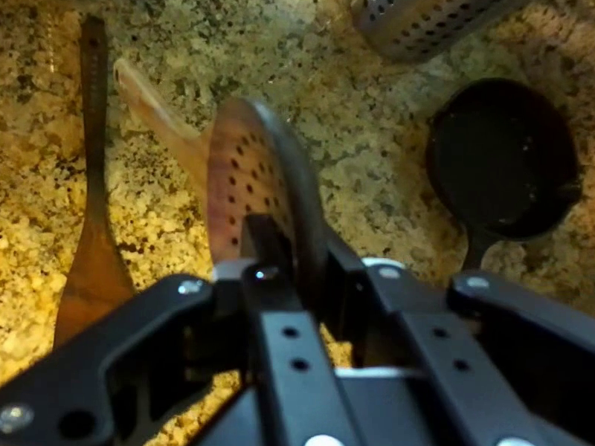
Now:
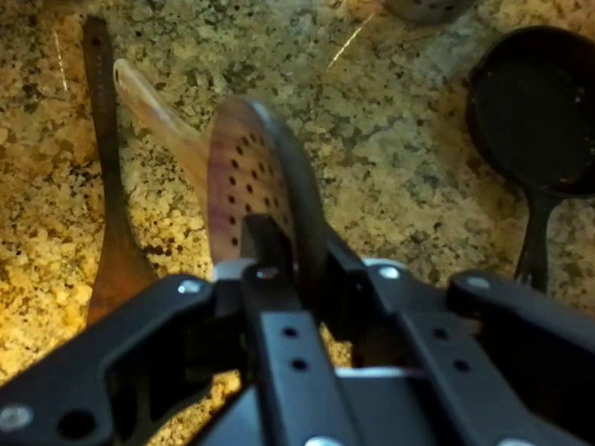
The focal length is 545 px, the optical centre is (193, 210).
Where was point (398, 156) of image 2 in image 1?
[360, 183]
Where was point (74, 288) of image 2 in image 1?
[49, 275]
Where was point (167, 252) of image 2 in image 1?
[140, 250]
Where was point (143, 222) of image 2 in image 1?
[121, 220]
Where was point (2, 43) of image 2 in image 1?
[1, 31]
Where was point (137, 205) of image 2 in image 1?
[117, 203]
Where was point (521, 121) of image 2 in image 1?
[473, 163]
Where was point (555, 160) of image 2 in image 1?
[497, 201]
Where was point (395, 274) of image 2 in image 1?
on the gripper
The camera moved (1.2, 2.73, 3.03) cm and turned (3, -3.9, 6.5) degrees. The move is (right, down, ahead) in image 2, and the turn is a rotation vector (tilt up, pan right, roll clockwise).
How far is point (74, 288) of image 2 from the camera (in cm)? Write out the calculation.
Match in image 1: (49, 275)
Lens distortion: small
Corrected for the turn = (49, 275) rotated by (-3, 3.9, -6.5) degrees = (97, 317)
Parallax in y = 317 − 288 = 29 px
Pixels from centre = 317 − 210 = 107 px
Depth = (focal length × move down − pixels from centre × move ahead) ÷ parallax = (545 × 2.73 − 107 × 3.03) ÷ 29 = (1487.85 − 324.21) ÷ 29 = 1163.64 ÷ 29 = 40.1 cm
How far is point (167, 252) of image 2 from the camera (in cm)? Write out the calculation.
Match in image 1: (140, 250)
Lens distortion: small
Corrected for the turn = (140, 250) rotated by (-3, 3.9, -6.5) degrees = (183, 282)
Parallax in y = 282 − 252 = 30 px
Pixels from centre = 282 − 210 = 72 px
Depth = (focal length × move down − pixels from centre × move ahead) ÷ parallax = (545 × 2.73 − 72 × 3.03) ÷ 30 = (1487.85 − 218.16) ÷ 30 = 1269.69 ÷ 30 = 42.3 cm
